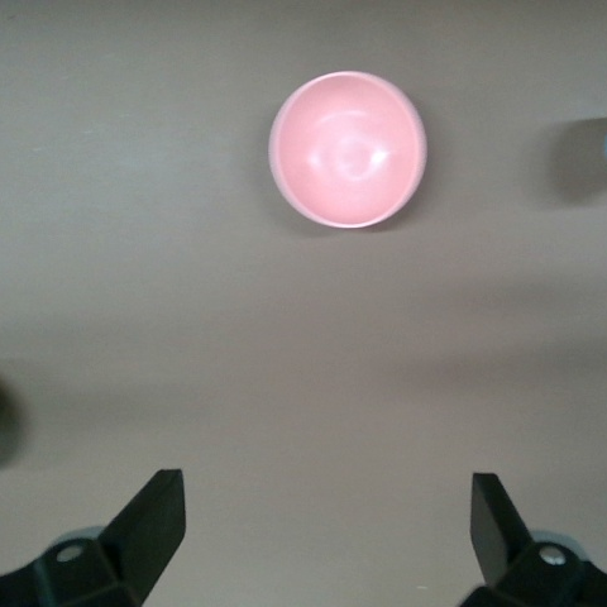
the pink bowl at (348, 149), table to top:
5 centimetres.
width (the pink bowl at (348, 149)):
14 centimetres.
